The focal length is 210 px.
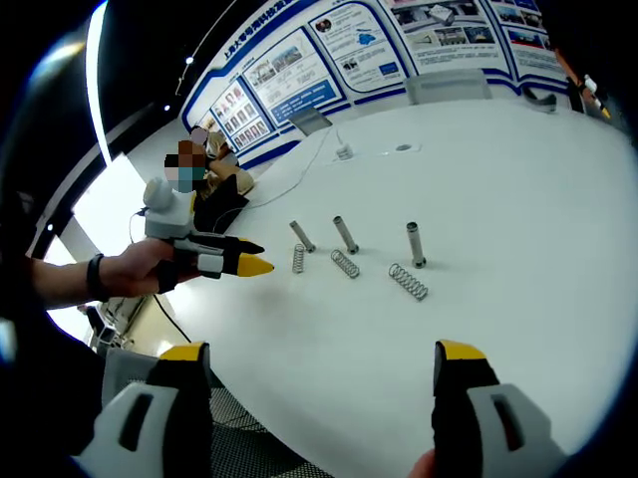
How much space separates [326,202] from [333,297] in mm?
233

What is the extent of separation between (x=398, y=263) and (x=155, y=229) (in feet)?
0.980

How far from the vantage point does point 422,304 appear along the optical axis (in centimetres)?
18.7

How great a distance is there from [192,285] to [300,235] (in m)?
0.359

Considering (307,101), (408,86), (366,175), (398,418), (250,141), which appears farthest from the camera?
(250,141)

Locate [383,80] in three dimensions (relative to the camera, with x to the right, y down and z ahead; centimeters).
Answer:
(59.3, -164.9, 152.0)

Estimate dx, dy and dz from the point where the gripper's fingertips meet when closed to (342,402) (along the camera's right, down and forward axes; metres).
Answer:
(0.013, 0.079, 0.025)

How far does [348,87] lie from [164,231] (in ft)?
7.634

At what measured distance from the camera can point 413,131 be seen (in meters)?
0.512

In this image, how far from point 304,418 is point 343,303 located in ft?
0.448

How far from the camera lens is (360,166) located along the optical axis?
0.477 meters

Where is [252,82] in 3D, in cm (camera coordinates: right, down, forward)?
(-95.4, -223.5, 206.7)

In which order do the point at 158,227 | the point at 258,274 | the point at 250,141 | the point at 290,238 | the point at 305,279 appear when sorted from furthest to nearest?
the point at 250,141 > the point at 290,238 > the point at 305,279 > the point at 258,274 > the point at 158,227

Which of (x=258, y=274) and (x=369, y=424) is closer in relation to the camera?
(x=369, y=424)

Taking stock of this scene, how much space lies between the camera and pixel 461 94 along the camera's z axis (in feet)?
1.995

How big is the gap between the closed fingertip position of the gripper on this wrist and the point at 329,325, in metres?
0.098

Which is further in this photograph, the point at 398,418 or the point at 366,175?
the point at 366,175

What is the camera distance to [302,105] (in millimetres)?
2153

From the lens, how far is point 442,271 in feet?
0.652

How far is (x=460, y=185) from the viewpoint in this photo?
0.274 metres

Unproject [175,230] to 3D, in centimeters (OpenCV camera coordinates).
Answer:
(-17.6, -2.0, 20.6)

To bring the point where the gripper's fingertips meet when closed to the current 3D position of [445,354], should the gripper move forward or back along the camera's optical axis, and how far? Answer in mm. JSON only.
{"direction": "back", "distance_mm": 45}

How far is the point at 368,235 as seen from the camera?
0.970 feet

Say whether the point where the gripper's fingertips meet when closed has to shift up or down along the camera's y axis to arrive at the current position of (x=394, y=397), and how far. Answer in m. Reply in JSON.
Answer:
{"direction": "down", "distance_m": 0.065}

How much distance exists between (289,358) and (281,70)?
2.800 m

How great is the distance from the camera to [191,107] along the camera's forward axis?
2816 millimetres

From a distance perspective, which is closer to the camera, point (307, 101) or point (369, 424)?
point (369, 424)
